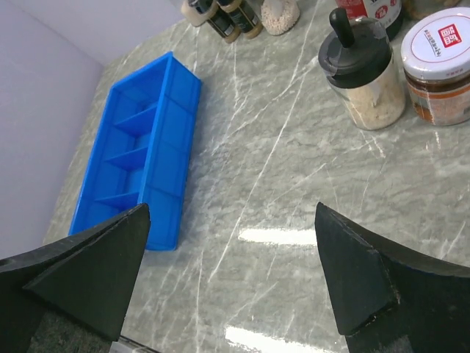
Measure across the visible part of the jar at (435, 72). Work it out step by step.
True size ≈ 10.3 cm
Endpoints: (435, 14), (435, 124)
Size in the image = 124 - 14 = 110 px
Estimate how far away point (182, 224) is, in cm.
47.1
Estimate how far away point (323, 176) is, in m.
0.355
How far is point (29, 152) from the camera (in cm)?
76.6
